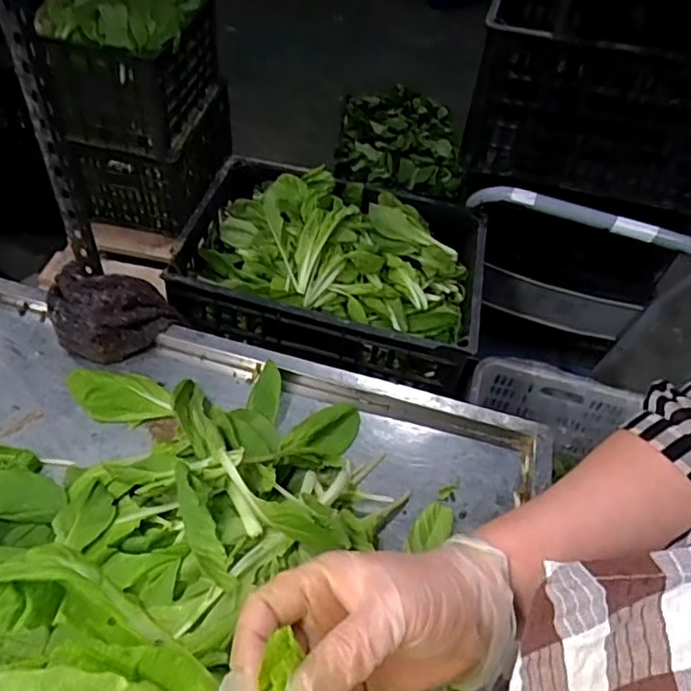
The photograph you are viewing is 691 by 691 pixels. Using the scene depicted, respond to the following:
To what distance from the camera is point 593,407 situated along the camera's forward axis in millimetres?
1280

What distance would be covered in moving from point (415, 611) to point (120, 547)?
0.312 m

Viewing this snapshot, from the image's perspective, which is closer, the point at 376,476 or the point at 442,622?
the point at 442,622

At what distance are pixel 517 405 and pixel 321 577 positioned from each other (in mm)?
1117

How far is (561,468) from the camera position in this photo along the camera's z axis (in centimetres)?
136.6

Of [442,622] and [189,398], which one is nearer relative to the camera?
[442,622]

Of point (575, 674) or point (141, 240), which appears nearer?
point (575, 674)

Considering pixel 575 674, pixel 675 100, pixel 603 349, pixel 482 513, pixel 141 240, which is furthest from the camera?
pixel 141 240

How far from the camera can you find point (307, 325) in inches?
34.06

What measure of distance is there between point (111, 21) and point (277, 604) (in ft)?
4.529

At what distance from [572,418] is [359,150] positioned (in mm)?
797

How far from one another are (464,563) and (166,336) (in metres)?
0.445

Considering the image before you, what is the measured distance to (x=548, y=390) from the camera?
4.221 ft

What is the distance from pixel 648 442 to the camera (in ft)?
1.168

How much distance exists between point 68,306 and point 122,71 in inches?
36.99

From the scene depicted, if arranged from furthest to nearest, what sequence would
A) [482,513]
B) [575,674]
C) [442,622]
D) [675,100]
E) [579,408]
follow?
1. [579,408]
2. [675,100]
3. [482,513]
4. [442,622]
5. [575,674]

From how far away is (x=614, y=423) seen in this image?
1.306 metres

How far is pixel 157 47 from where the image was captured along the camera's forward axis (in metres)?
1.334

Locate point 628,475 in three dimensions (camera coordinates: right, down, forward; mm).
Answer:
(166, 76, 348)

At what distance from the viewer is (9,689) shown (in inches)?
8.20

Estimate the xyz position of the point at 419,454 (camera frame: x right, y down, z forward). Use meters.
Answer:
(0.075, 0.110, 0.604)

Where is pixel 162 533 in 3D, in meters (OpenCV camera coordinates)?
(-0.157, 0.161, 0.508)

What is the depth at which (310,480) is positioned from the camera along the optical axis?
1.832ft
